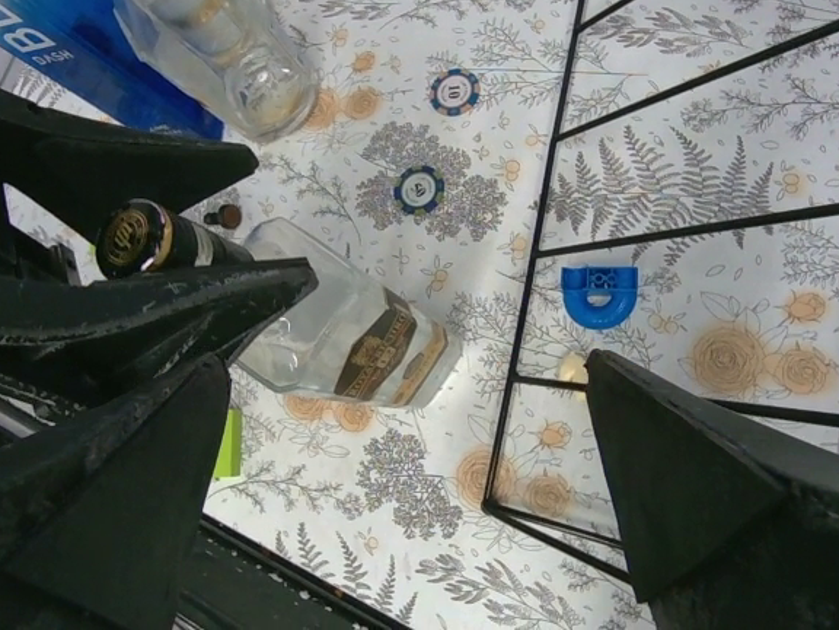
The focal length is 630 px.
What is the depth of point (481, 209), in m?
0.465
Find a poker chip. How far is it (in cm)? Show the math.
Position in the image: (456, 86)
Edges: (430, 92), (478, 92)
Span in pixels = 478 - 430 = 48 px
True span ≈ 3.8 cm
Distance = focal length × true span / span in pixels = 630 × 3.8 / 48 = 49.9 cm
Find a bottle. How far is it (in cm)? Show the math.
Position in the image: (354, 346)
Edges: (289, 392), (368, 275)
Span in pixels = √((368 - 289)² + (392 - 275)²) = 141 px
True span ≈ 6.1 cm
Distance = focal length × true span / span in pixels = 630 × 6.1 / 141 = 27.3 cm
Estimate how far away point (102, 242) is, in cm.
20.3
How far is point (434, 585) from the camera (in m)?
0.415
